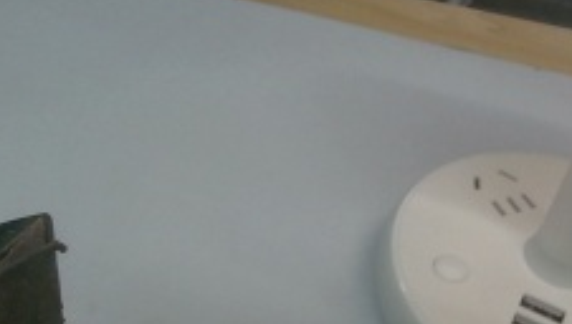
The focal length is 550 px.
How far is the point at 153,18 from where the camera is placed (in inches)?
14.61

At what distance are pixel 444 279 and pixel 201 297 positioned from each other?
0.295 feet

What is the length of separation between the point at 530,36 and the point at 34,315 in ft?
1.311

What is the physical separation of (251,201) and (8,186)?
114mm

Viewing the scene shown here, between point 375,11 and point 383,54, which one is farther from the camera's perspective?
point 375,11

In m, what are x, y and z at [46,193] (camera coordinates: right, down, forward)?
(-0.110, 0.015, 0.248)

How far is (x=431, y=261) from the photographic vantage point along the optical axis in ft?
0.611

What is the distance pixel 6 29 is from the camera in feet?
1.181

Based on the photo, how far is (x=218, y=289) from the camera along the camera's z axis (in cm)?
21.1

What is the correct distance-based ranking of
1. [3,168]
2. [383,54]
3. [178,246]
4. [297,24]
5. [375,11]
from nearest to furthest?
[178,246], [3,168], [383,54], [297,24], [375,11]

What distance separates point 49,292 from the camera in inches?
3.17

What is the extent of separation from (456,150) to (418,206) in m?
0.081

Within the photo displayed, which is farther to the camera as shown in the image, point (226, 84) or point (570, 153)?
point (226, 84)

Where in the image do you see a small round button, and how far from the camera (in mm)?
(451, 269), 184 mm

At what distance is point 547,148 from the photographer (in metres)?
0.278

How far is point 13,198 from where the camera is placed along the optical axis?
0.245 m

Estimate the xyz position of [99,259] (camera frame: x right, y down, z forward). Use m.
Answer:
(-0.076, 0.040, 0.221)

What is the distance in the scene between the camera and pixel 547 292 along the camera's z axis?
17.6 cm
